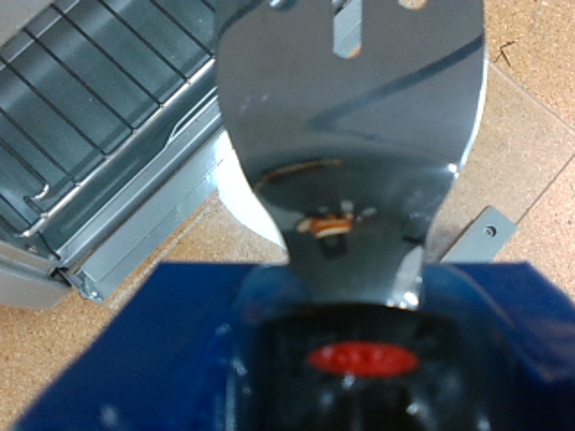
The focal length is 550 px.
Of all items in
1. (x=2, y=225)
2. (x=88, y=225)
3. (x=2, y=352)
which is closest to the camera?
(x=2, y=225)

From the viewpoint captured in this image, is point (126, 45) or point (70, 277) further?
point (70, 277)

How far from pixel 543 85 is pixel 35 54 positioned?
359 mm

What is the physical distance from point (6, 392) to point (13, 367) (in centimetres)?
1.6

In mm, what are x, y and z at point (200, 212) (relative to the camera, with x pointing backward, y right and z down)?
(-393, -69, -1)

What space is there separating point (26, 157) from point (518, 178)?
0.332m

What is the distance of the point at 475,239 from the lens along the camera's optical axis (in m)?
0.340

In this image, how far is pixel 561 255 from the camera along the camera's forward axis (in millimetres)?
406

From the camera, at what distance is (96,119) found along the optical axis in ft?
0.867

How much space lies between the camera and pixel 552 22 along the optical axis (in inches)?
17.41

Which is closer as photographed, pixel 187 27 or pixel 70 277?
pixel 187 27

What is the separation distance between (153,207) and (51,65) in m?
0.093

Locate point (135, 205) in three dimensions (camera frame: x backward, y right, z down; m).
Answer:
(-0.313, -0.092, -0.005)

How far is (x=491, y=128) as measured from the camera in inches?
16.57

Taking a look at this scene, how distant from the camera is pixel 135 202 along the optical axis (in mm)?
312

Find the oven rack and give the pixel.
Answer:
(99, 90)

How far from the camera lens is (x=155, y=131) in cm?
30.2

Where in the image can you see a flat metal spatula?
[351, 126]

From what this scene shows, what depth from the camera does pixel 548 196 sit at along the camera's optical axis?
41.4 centimetres
